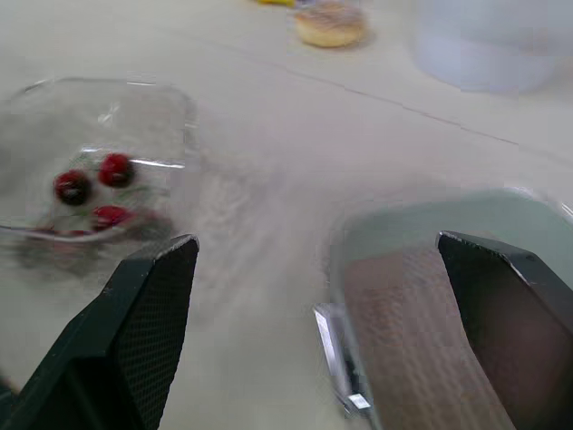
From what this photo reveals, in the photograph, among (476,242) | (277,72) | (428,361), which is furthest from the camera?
(277,72)

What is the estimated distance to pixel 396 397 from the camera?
0.192 m

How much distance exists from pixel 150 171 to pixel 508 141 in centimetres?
33.9

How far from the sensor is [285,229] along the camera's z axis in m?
0.281

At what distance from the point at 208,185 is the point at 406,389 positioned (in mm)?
214

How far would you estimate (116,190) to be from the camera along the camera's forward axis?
0.308m

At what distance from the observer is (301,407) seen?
0.205 m

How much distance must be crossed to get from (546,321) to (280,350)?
0.183 meters

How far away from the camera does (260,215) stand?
290 millimetres

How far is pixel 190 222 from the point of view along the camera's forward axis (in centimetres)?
28.8

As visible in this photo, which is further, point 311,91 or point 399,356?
point 311,91

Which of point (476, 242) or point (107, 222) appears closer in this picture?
point (476, 242)

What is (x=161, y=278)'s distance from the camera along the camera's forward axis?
0.244ft

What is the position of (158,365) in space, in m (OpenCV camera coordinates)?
(-0.025, 0.030, 0.070)

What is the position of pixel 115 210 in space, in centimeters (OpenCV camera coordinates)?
(-13.6, -0.3, 28.4)

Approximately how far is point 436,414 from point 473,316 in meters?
0.137

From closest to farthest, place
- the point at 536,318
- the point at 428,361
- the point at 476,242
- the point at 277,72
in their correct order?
the point at 536,318, the point at 476,242, the point at 428,361, the point at 277,72

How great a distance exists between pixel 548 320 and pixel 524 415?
21mm

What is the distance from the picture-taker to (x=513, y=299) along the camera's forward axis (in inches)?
2.71

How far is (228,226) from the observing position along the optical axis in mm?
285

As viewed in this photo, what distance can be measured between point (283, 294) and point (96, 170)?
0.205 metres

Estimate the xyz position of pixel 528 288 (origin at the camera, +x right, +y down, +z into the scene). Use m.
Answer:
(0.045, 0.014, 0.065)

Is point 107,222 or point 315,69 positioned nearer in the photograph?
point 107,222
